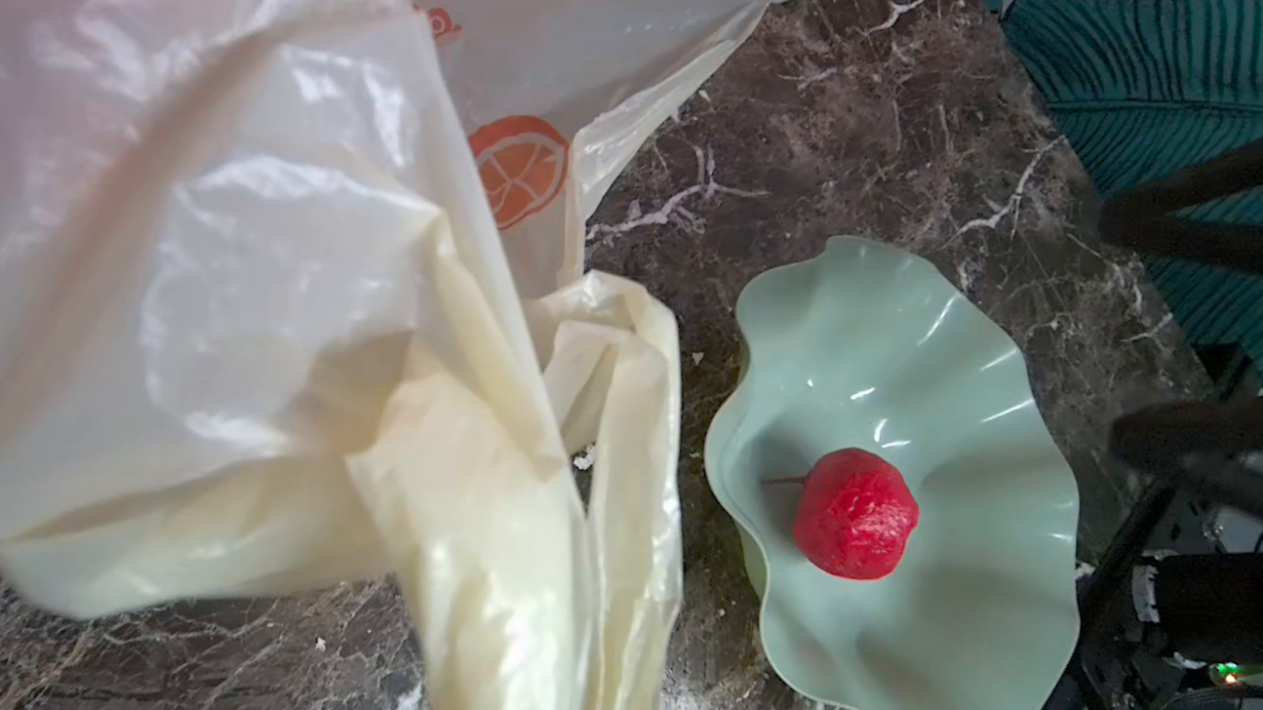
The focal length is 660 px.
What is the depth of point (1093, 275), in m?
0.524
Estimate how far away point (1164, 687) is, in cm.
41.2
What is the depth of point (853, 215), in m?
0.431
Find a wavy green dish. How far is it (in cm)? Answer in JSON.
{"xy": [886, 367], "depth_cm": 36.8}
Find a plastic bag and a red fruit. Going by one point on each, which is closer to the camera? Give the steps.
Plastic bag: at (59, 188), depth ≈ 5.6 cm
Red fruit: at (859, 513), depth ≈ 29.7 cm
Depths: 5.6 < 29.7
Closer: plastic bag
